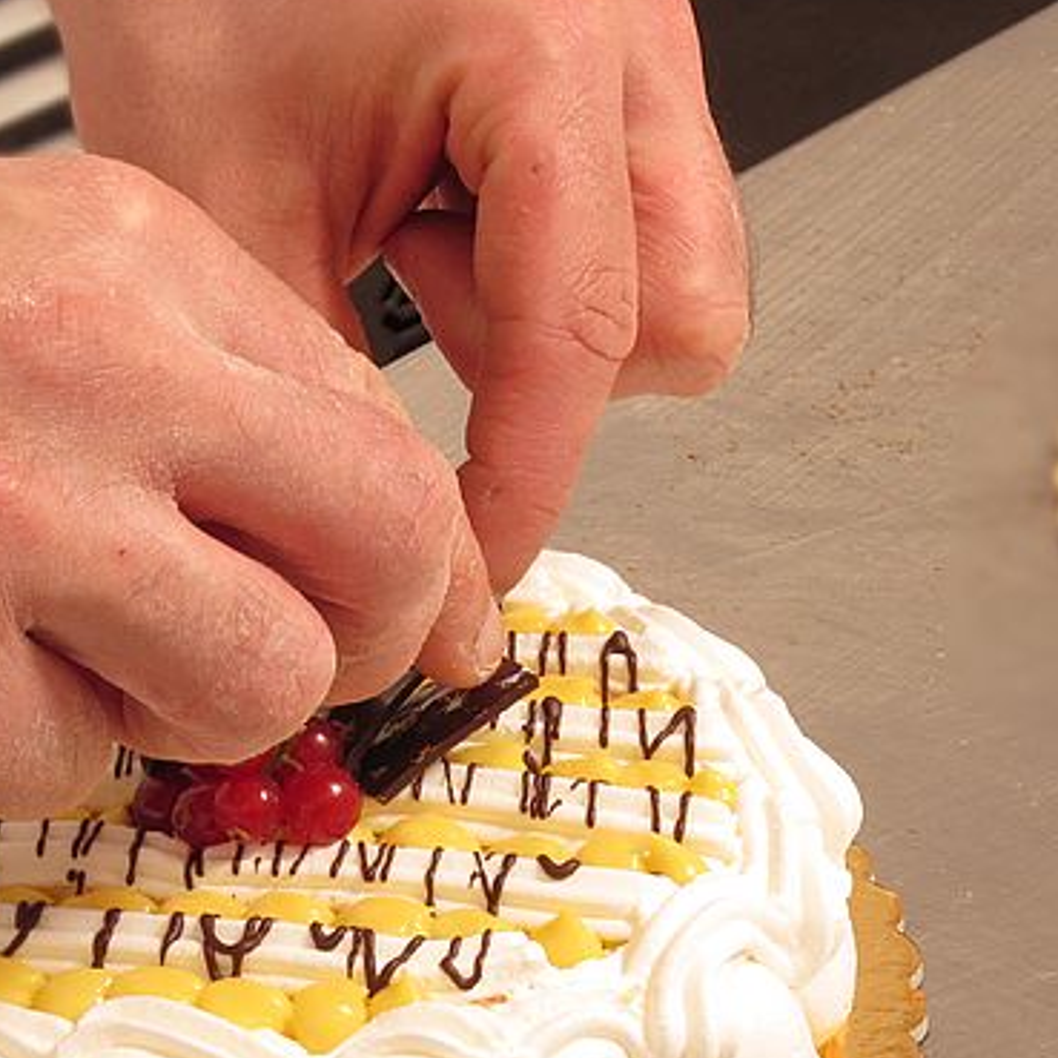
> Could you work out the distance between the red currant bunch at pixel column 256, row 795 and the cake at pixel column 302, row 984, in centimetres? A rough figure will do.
About 3 cm apart.
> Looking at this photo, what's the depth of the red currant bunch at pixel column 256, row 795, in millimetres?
691 mm, roughly.
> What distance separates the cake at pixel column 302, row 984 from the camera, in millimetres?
I'd estimate 678 mm.
